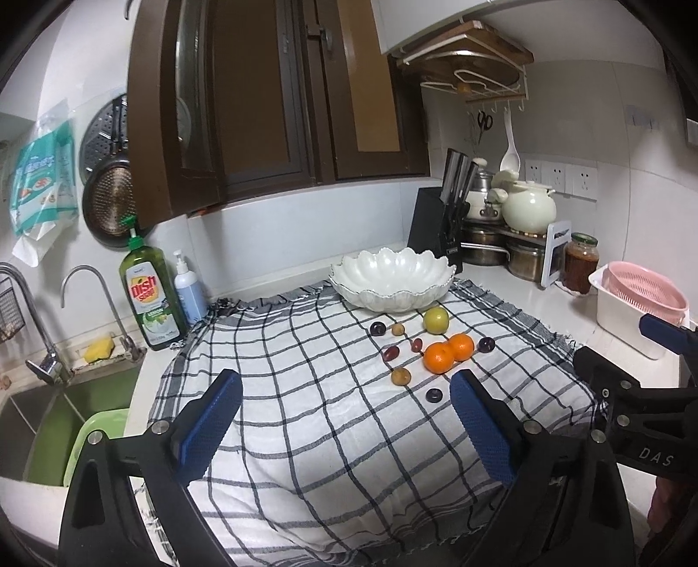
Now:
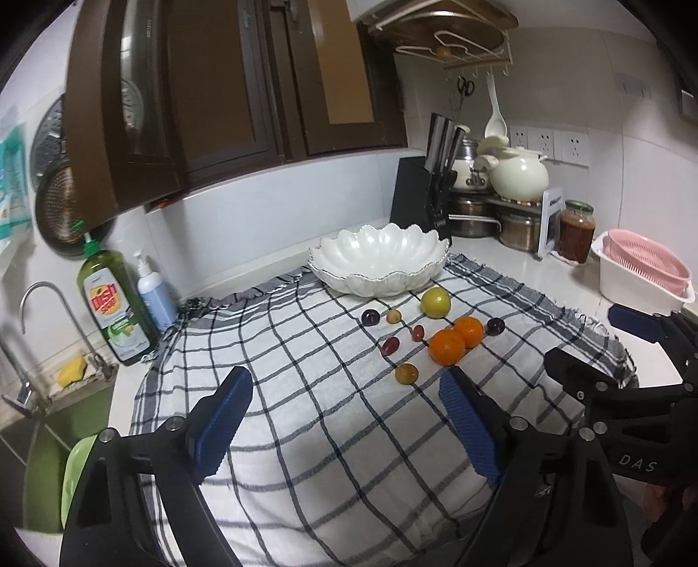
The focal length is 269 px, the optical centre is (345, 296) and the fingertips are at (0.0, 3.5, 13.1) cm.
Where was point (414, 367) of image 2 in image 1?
[408, 372]
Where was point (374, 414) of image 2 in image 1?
[369, 406]
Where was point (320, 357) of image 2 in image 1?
[331, 357]
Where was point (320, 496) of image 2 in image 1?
[313, 466]
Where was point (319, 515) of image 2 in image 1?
[310, 481]
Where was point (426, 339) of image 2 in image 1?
[423, 350]
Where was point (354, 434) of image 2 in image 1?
[349, 420]
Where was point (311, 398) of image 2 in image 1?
[318, 389]
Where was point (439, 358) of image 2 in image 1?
[431, 366]
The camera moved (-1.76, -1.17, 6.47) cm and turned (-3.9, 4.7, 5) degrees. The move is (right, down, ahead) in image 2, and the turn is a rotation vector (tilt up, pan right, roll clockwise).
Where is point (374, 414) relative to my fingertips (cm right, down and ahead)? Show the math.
Match in image 1: (369, 406)
Lens distortion: small
With the camera's turn undone = (369, 406) rotated by (3.9, -4.7, -5) degrees = (355, 383)
Disparity in y = 383 - 414 = -31 px
Pixels from centre = 383 - 296 = 87 px
Depth = (focal length * move down - pixels from centre * move ahead) / disparity = (269 * (-1.17) - 87 * 6.47) / (-31) = (-314.73 - 562.89) / (-31) = -877.62 / (-31) = 28.3 cm
Right of the camera: about 3.3 cm
Down from the camera: about 13.3 cm
Offset = (right, down, depth) - fingertips = (3.3, 13.3, 28.3) - (0.0, 3.5, 13.1) = (3.3, 9.8, 15.2) cm
Would closing now pinch that exact spot? no
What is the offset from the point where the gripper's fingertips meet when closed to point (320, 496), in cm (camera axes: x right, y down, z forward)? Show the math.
Match in image 1: (313, 466)
Lens distortion: too large to triangulate
Estimated depth: about 19.9 cm
Right of the camera: about -2.3 cm
Down from the camera: about 18.5 cm
Offset = (right, down, depth) - fingertips = (-2.3, 18.5, 19.9) - (0.0, 3.5, 13.1) = (-2.3, 15.0, 6.8) cm
Would closing now pinch that exact spot? no
